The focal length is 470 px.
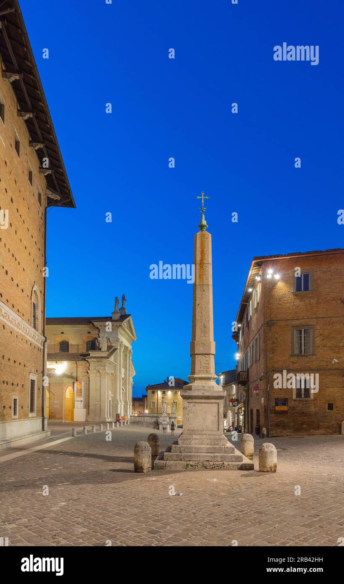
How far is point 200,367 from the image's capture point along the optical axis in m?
12.7

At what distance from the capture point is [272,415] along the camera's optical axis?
2536cm

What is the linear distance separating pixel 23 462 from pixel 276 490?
28.0ft

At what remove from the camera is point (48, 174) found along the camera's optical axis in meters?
27.7

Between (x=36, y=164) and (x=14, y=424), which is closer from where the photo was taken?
(x=14, y=424)

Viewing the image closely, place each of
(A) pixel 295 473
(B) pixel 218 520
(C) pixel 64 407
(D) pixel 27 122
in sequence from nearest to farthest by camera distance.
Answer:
(B) pixel 218 520, (A) pixel 295 473, (D) pixel 27 122, (C) pixel 64 407

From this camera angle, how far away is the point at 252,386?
33.1m

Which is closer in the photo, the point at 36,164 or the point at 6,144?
the point at 6,144

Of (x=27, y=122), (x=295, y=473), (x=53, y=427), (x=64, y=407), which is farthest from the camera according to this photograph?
(x=64, y=407)

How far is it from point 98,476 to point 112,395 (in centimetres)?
4756

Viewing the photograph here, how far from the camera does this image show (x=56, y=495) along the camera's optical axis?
27.9 ft

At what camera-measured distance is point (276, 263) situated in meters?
26.6

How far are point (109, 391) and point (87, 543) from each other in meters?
49.2

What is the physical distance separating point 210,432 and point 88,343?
1863 inches

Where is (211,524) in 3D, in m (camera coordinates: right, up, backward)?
(0.53, -3.15, -6.32)

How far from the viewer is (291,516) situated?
6820mm

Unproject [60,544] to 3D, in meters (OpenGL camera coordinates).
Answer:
(-1.31, -2.96, -5.48)

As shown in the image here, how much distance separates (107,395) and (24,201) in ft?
109

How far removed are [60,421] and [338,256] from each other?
32387mm

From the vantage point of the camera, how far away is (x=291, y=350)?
84.8ft

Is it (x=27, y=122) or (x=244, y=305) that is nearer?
(x=27, y=122)

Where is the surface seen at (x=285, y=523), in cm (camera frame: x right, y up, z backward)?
(156, -319, -642)

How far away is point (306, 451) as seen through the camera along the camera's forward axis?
16.6 m
